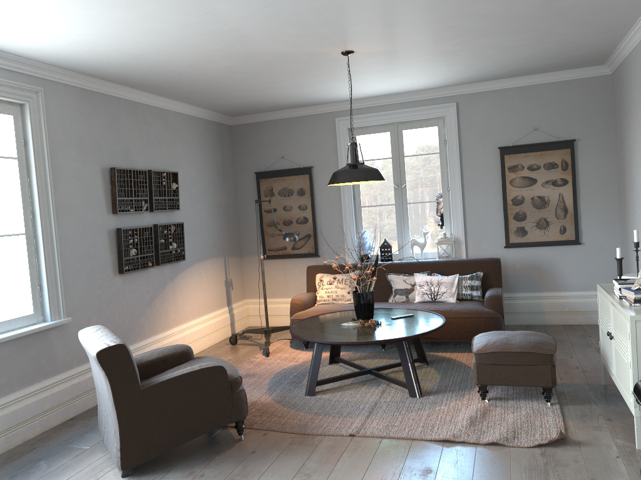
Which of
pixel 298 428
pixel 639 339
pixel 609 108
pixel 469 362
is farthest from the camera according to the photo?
pixel 609 108

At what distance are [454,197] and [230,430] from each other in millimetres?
3811

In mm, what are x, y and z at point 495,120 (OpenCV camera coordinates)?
(1958, -1294, 6212)

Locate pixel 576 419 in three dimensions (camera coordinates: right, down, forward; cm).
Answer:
(164, 118, 357)

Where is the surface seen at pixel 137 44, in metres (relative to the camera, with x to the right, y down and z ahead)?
(-1.30, -1.36, 3.93)

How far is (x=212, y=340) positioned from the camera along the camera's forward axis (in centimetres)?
641

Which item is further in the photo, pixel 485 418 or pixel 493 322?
pixel 493 322

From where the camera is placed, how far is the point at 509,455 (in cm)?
314

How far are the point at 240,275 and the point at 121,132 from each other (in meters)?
2.70

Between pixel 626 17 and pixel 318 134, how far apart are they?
11.7 feet

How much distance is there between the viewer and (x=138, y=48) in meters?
4.03

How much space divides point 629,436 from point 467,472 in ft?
3.51

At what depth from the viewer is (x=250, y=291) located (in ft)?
24.0

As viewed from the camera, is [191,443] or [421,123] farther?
[421,123]

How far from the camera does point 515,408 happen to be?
3798 millimetres

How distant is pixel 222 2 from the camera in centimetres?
328

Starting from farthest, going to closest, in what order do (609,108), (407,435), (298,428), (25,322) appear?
(609,108) → (25,322) → (298,428) → (407,435)

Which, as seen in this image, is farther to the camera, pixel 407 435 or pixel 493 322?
pixel 493 322

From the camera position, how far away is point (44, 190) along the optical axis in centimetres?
422

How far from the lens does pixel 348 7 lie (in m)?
3.52

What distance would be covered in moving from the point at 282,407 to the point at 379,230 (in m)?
3.11

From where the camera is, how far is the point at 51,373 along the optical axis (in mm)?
4218

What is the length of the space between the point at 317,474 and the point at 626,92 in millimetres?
4475
